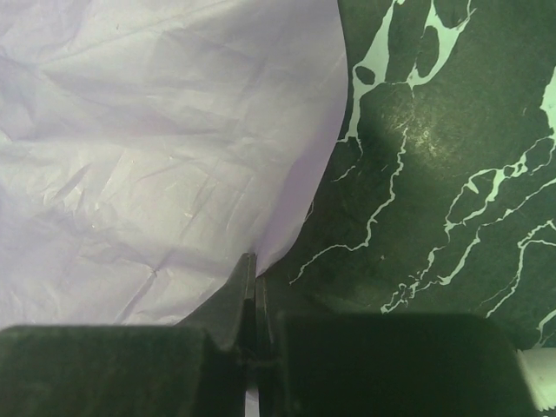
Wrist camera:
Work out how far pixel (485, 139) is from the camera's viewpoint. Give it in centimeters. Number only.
12.6
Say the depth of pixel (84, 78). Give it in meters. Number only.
0.137
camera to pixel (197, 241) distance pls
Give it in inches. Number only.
5.9
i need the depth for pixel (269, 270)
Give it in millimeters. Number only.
139
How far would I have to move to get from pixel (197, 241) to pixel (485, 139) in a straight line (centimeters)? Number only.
11.0
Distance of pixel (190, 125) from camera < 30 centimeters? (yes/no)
Yes
